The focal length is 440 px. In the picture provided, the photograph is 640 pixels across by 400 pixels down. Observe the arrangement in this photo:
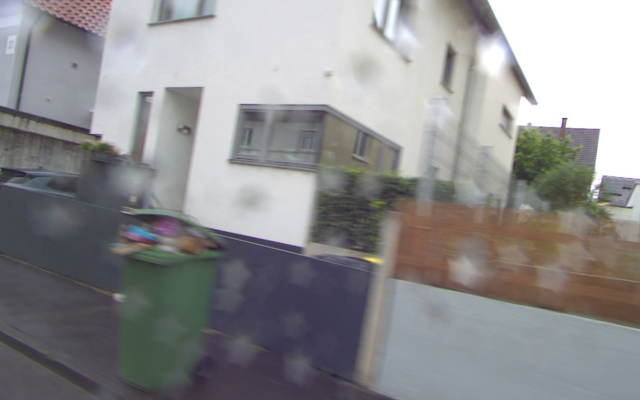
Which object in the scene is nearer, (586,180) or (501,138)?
(501,138)

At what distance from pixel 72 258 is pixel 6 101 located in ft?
31.9

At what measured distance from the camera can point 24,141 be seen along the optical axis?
11660 millimetres

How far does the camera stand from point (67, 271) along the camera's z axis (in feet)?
21.8

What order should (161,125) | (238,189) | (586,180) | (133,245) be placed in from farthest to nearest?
(586,180), (161,125), (238,189), (133,245)

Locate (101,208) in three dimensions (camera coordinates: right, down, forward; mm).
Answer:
(-3025, 124, 6397)

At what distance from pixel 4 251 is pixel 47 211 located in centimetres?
144

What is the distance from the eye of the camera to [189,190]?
8399 mm

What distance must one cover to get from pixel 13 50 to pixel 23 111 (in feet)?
5.44

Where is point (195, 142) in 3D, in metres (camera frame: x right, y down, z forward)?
(-2.68, -1.20, 9.89)

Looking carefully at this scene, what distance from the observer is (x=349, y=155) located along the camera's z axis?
54.1ft

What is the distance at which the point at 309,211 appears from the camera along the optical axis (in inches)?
267

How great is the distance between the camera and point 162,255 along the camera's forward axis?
3.20 m

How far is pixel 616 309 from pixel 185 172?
339 inches

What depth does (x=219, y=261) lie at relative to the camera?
354cm

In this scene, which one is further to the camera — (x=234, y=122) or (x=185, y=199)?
(x=185, y=199)

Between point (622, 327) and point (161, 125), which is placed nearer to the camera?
point (622, 327)

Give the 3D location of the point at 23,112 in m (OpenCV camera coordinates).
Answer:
(-8.81, -2.49, 14.04)

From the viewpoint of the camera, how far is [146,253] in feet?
10.6

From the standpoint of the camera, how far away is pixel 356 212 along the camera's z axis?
20.8 feet

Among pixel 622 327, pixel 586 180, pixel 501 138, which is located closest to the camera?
pixel 622 327

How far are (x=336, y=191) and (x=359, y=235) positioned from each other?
81cm

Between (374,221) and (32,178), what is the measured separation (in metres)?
7.60
